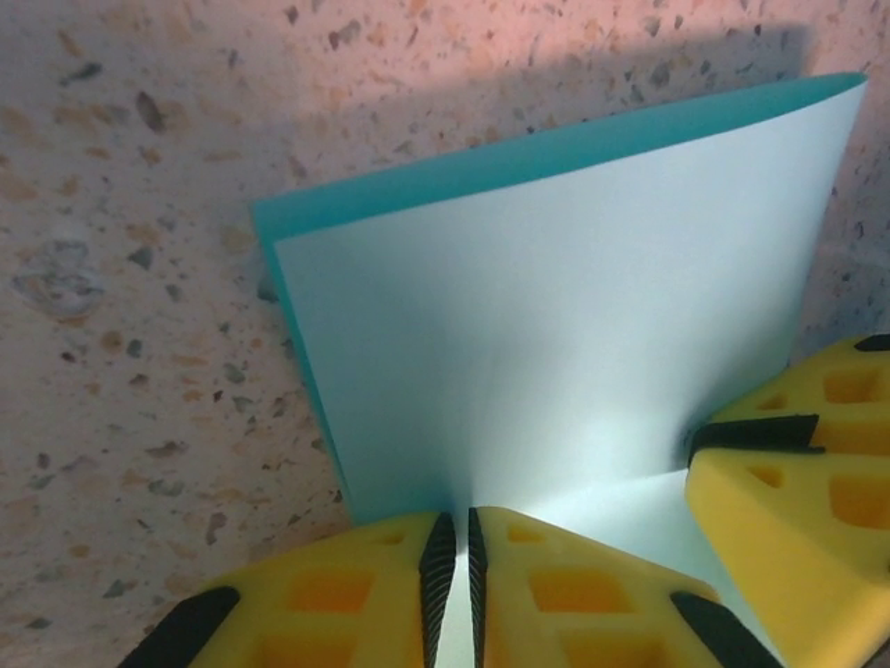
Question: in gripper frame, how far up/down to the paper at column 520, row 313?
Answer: up: 3.8 cm

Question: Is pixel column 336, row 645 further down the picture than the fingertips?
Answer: yes

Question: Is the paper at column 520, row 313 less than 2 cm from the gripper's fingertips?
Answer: no

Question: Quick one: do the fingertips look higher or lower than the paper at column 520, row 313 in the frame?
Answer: lower

